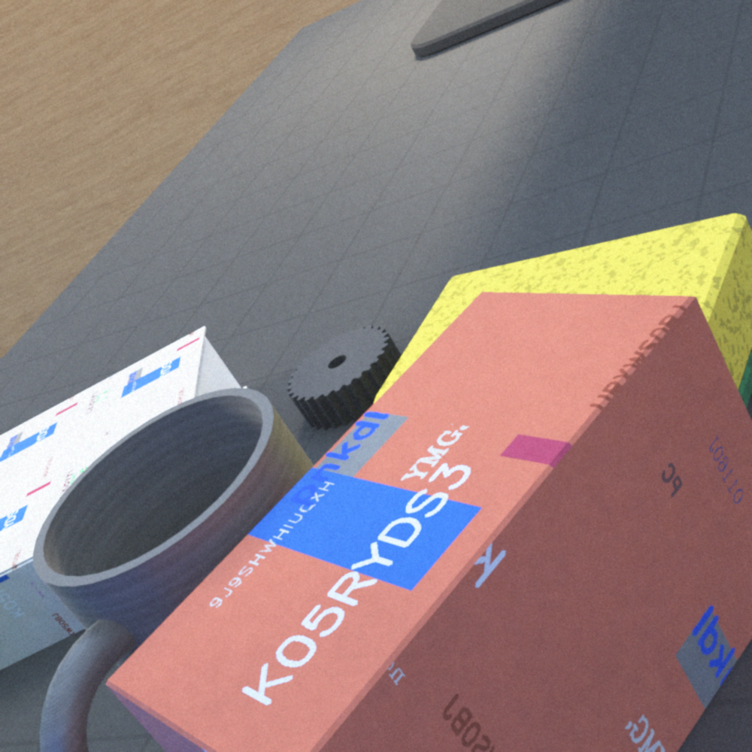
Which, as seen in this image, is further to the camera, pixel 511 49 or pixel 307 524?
pixel 511 49

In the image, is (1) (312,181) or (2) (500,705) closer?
(2) (500,705)

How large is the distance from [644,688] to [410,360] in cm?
15.9

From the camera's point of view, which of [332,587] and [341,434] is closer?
[332,587]

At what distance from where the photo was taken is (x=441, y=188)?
22.86 inches

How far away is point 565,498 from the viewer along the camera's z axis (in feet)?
0.709

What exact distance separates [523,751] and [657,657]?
40 millimetres

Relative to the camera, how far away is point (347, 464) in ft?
0.823

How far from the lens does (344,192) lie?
2.139ft

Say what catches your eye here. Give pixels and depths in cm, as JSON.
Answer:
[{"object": "gear", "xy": [343, 377], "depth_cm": 43.0}]

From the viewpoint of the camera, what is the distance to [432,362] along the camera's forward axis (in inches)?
10.56

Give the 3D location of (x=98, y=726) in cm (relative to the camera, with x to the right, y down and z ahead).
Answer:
(-8.6, 10.9, 35.7)

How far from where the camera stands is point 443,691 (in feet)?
0.657

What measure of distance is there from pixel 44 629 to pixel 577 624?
24.8 cm

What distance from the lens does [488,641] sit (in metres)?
0.206

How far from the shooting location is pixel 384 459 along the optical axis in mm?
244

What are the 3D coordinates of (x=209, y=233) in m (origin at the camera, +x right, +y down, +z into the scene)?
(-0.105, -0.089, 0.720)

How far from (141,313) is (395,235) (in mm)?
178
